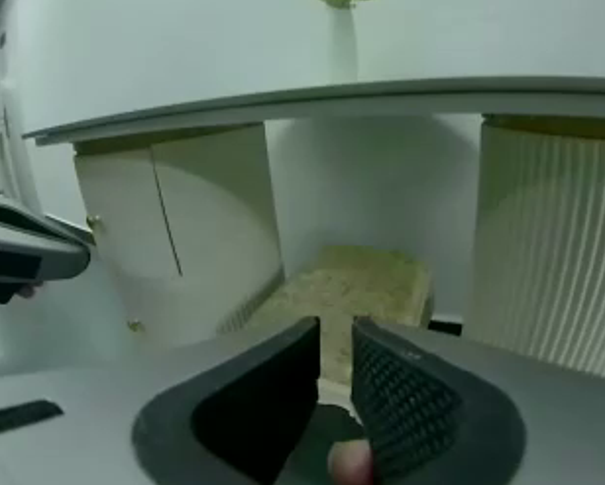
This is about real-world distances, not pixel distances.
Euclidean point (342, 364)–point (558, 61)	0.701m
camera depth of point (454, 218)	0.708m
closer: point (450, 256) or point (134, 232)	point (134, 232)
estimated depth of point (342, 364)	0.384m
